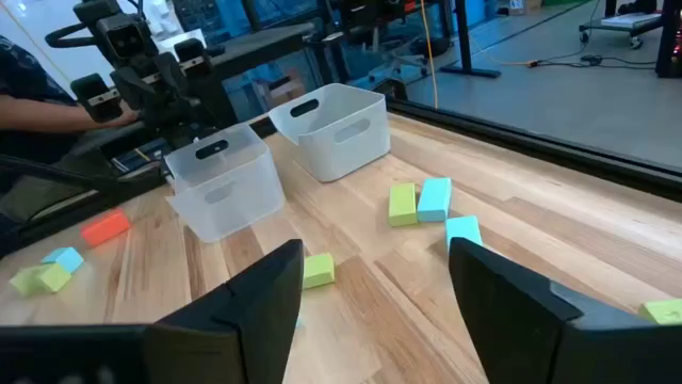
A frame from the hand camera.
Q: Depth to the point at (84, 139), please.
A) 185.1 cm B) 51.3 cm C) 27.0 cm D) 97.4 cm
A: D)
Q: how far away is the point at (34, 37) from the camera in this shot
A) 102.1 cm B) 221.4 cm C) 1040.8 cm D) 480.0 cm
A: B)
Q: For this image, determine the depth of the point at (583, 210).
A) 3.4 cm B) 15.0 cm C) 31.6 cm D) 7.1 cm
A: C)
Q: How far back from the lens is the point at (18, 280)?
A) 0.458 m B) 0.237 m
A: A)
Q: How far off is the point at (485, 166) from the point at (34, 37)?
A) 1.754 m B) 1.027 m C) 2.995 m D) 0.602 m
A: C)
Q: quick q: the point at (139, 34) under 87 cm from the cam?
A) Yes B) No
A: A)
